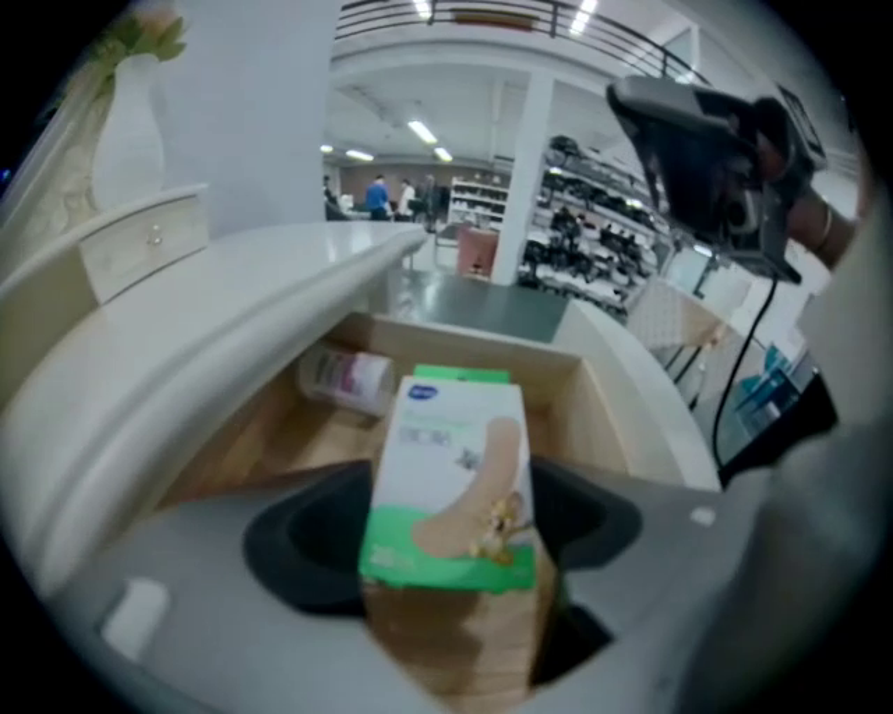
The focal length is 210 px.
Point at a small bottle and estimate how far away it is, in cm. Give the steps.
Position in the image: (346, 380)
Endpoints: (338, 405), (351, 353)
Apparent size = √((351 − 338)² + (405 − 353)²) = 54 px
Real size ≈ 4.3 cm
Depth = focal length × real size ÷ apparent size = 210 × 4.3 ÷ 54 = 16.7 cm
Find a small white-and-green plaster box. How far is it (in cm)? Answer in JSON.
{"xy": [449, 481], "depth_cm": 7.8}
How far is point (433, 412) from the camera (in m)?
0.10
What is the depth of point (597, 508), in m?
0.04
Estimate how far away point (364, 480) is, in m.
0.07
